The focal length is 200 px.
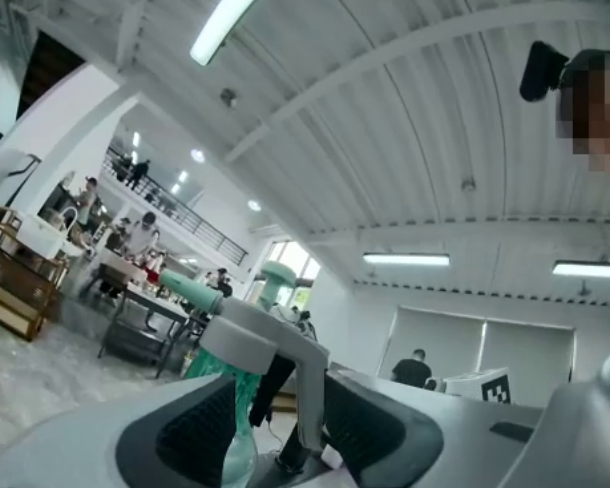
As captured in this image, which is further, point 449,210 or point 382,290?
point 382,290

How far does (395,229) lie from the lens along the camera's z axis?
8.937 ft

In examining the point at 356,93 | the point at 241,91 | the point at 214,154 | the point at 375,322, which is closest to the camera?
the point at 356,93

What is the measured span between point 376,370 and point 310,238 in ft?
9.653

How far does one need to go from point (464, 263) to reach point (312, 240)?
247.9 cm

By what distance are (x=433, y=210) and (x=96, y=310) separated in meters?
4.027

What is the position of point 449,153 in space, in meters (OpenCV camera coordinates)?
(1.318, -0.845, 1.630)

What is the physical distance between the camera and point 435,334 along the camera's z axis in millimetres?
3382

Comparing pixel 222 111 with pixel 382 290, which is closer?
pixel 222 111

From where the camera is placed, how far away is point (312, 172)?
8.289 feet

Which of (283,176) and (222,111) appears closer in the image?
(222,111)

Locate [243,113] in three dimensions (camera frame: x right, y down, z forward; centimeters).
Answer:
(-64.6, -150.4, 207.4)

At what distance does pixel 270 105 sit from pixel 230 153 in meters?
0.847

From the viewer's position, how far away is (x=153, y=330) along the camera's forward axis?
173.3cm

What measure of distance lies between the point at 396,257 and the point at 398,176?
111.1cm

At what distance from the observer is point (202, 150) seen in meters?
2.423

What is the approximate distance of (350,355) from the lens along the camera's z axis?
3.979 metres

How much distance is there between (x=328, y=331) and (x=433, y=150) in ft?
13.652

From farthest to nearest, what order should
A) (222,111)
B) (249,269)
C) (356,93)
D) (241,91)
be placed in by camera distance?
(249,269), (222,111), (241,91), (356,93)

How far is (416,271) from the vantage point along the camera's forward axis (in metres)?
3.450

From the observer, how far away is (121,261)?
5.997 ft

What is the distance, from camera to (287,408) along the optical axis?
2522 mm

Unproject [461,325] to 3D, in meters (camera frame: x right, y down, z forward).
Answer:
(3.010, 1.406, 3.189)
